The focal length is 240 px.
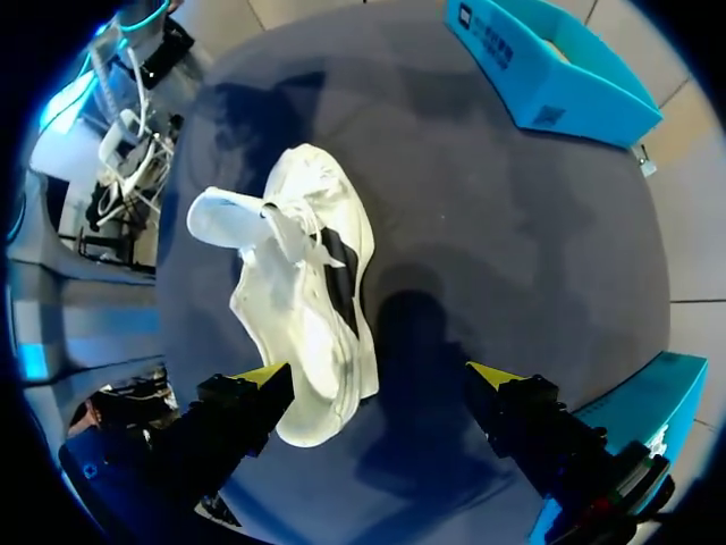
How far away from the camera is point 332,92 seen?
0.928ft

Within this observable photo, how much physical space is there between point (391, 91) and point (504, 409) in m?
0.382

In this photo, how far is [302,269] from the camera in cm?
15.3

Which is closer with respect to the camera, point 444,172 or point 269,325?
point 269,325

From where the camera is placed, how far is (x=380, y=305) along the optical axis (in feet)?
0.828

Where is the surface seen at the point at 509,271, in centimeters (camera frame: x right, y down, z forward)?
(14.6, -0.8, 23.8)

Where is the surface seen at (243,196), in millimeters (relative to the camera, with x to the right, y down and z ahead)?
(-64, -39, 95)

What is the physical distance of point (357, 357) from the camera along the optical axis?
0.629ft

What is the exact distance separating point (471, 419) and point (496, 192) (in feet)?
0.883

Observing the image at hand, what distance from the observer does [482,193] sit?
0.248 metres

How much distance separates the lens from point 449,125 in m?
0.258

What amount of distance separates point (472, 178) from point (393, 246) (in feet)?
0.418

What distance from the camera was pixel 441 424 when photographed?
9.21 inches

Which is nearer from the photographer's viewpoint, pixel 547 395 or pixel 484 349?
pixel 547 395

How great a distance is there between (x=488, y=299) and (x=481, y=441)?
0.179 m

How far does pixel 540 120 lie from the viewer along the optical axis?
0.709ft

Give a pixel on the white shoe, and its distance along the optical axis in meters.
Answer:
(304, 278), 0.151 meters

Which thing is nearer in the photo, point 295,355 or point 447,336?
point 295,355
